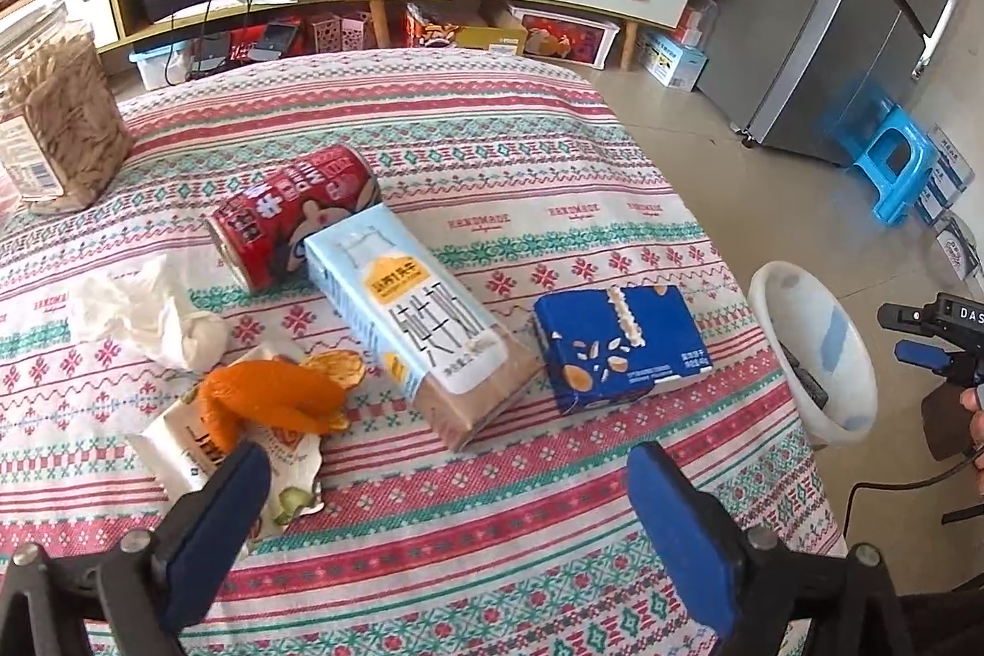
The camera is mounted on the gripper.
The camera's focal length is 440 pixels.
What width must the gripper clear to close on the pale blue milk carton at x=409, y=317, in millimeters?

It's about 50 mm across.

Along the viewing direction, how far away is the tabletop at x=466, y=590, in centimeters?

Depth: 16.5 cm.

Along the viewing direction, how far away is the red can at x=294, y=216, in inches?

7.9 in, roughly.

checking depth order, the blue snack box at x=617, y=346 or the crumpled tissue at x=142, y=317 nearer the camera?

The crumpled tissue is nearer the lens.

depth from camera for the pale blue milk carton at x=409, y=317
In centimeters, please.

Looks like 18.6 cm.

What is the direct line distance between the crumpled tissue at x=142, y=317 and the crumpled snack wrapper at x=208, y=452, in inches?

About 2.8 in, straight-line.

